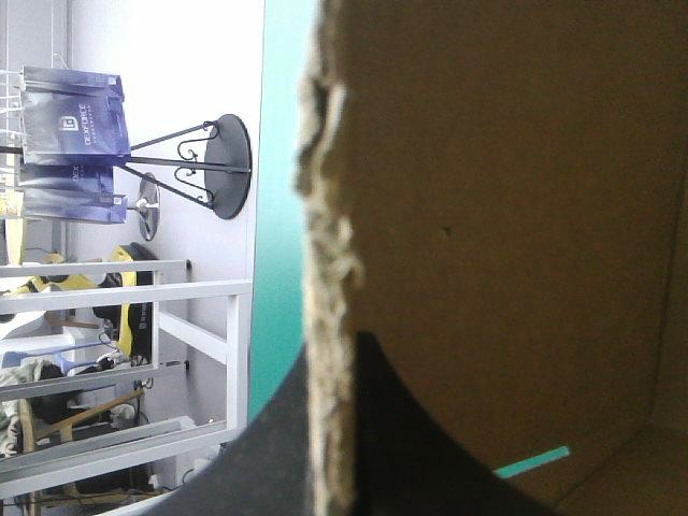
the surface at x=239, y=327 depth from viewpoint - 250.3 centimetres
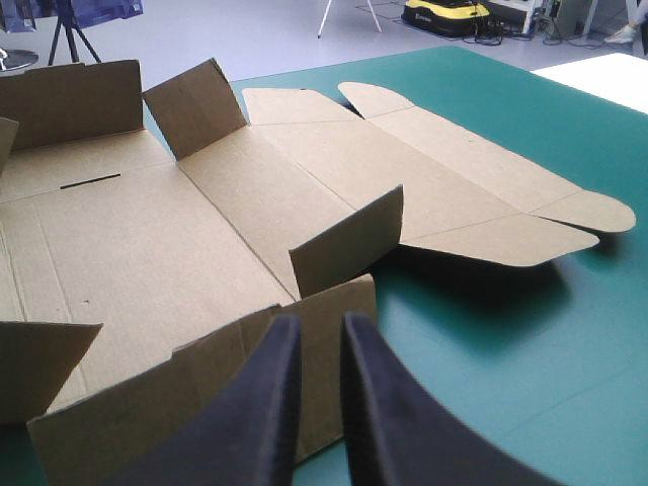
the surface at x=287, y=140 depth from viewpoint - 63.0 centimetres
